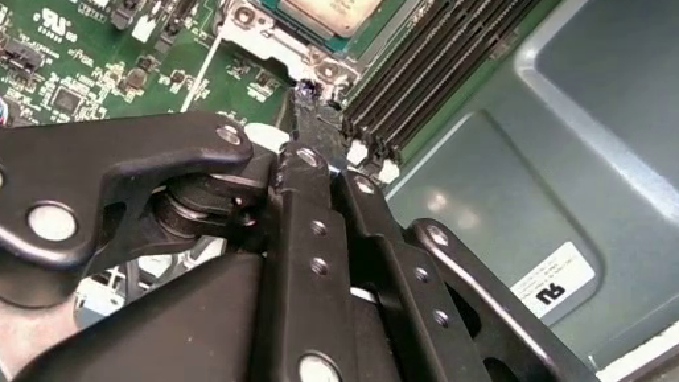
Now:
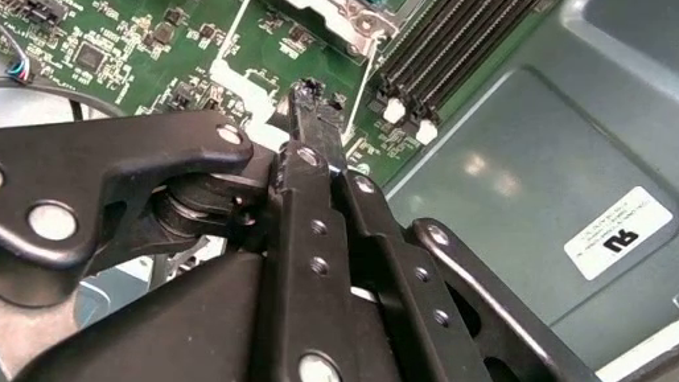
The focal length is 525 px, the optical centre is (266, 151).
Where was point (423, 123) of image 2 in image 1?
[385, 163]
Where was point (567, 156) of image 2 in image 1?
[511, 205]
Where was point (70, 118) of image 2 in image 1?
hidden
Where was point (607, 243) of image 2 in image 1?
[539, 295]
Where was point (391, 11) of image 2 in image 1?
[353, 58]
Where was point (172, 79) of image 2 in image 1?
hidden
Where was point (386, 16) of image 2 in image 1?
[348, 63]
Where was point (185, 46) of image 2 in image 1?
[157, 91]
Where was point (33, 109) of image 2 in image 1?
hidden
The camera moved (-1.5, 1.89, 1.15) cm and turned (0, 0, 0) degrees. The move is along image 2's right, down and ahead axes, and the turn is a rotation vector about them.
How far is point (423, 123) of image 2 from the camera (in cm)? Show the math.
Same point in image 1: (385, 163)
Lens distortion: small
Corrected for the turn = (385, 163) rotated by (0, 0, 0) degrees = (385, 163)
Shift in y = 163 - 123 = 40 px
Pixels from centre = 163 - 151 = 12 px
Depth = (focal length * move down - pixels from centre * move ahead) / shift = (525 * 1.89 - 12 * 1.15) / 40 = (992.25 - 13.8) / 40 = 978.45 / 40 = 24.5 cm
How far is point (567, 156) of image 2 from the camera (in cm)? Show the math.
Same point in image 1: (511, 205)
Lens distortion: small
Corrected for the turn = (511, 205) rotated by (0, 0, 0) degrees = (511, 205)
Shift in x = 511 - 567 = -56 px
Pixels from centre = 511 - 266 = 245 px
Depth = (focal length * move right - pixels from centre * move ahead) / shift = (525 * (-1.5) - 245 * 1.15) / (-56) = (-787.5 - 281.75) / (-56) = -1069.25 / (-56) = 19.1 cm
